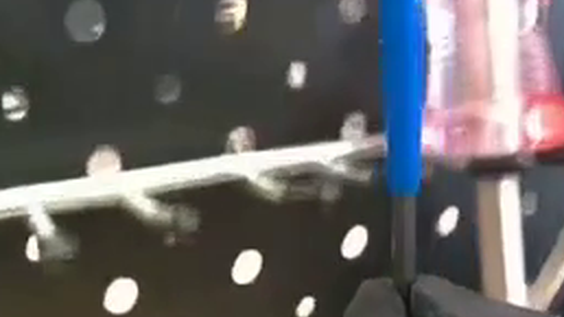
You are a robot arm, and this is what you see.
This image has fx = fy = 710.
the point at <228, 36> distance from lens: 0.133 meters
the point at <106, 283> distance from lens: 0.133 meters
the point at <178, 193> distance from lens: 0.135 meters
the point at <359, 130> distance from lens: 0.150 meters
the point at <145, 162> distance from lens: 0.131 meters
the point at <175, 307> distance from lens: 0.140 meters
